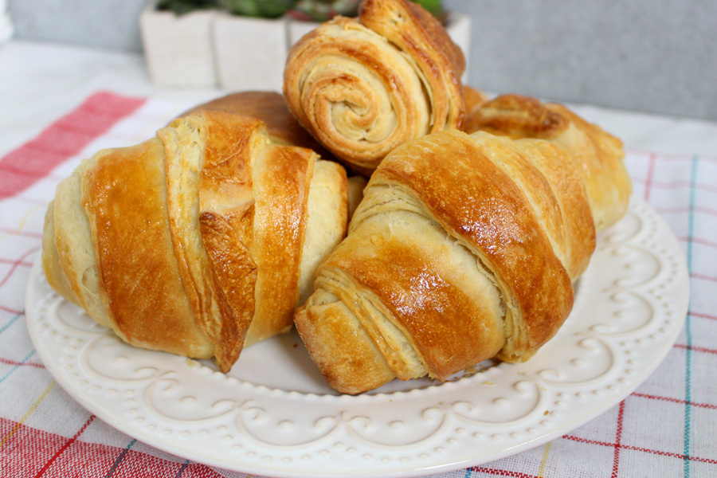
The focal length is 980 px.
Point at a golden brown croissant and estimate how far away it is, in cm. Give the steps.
Location: (450, 261)
Opposite edges: (314, 359), (579, 166)
Size in the image = sqrt((579 - 314)^2 + (359 - 166)^2) = 328 px
Real size ≈ 11.5 cm
Depth = focal length * real size / size in the image = 980 * 11.5 / 328 = 34.4 cm
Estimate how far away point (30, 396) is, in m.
0.37
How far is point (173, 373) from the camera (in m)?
0.35
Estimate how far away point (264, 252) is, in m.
0.35
